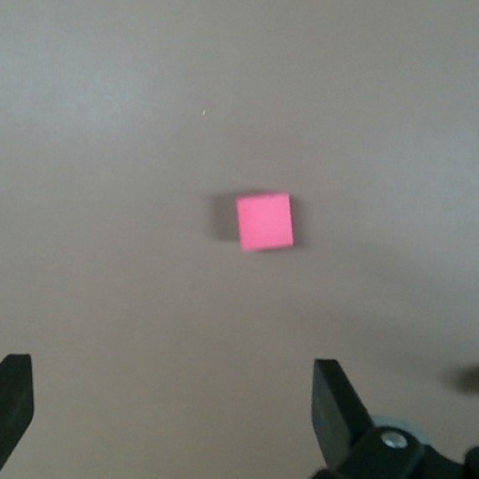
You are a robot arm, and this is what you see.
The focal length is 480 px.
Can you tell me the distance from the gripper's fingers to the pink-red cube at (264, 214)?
The pink-red cube at (264, 214) is located 0.398 m from the end effector's fingertips.
